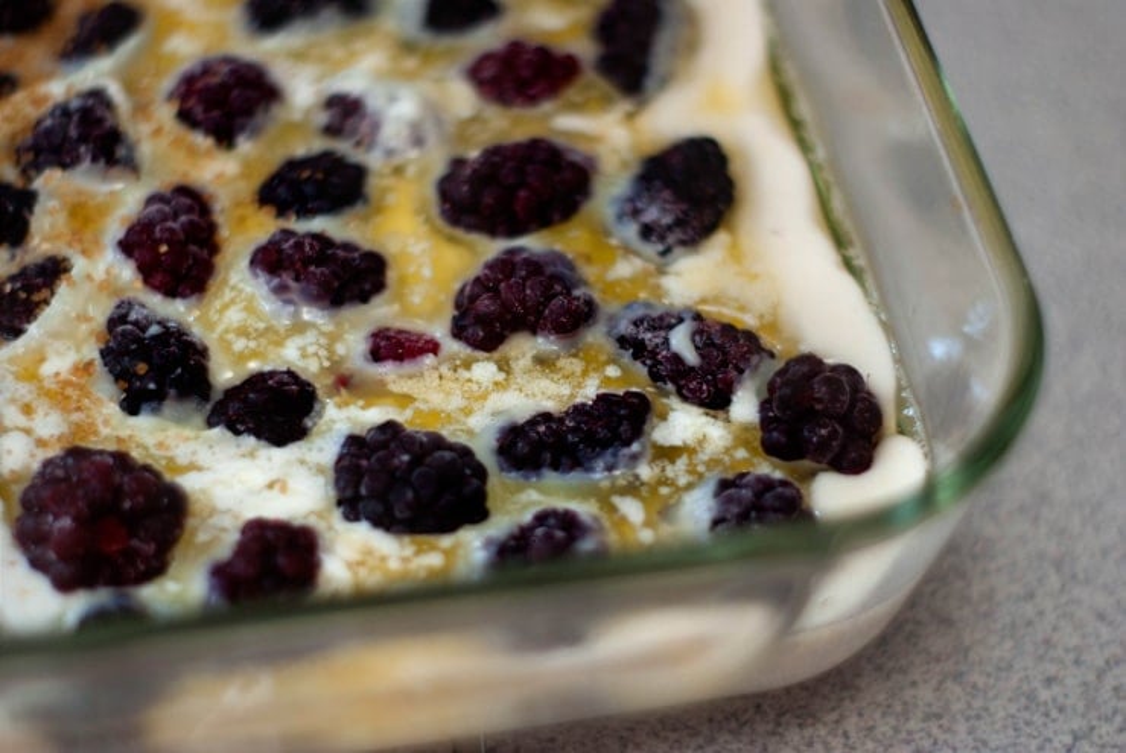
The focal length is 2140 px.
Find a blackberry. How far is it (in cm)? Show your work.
Position in the image: (99, 519)
Endpoints: (15, 519), (183, 521)
Apparent span = √((183 - 15)² + (521 - 519)²) = 168 px
True span ≈ 2.4 cm
Distance = focal length × true span / apparent span = 2140 × 2.4 / 168 = 30.6 cm
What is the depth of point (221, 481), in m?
0.320
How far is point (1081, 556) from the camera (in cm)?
34.9
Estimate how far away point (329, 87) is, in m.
0.381
